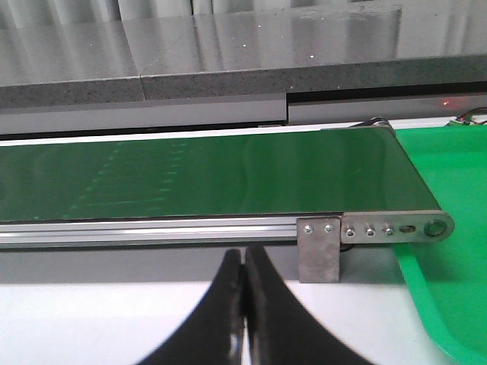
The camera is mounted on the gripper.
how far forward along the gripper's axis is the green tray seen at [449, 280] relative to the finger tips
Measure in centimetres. Something like 14.9 centimetres.
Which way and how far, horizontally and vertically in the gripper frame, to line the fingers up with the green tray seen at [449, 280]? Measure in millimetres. Move the gripper 163 millimetres right and 113 millimetres down.
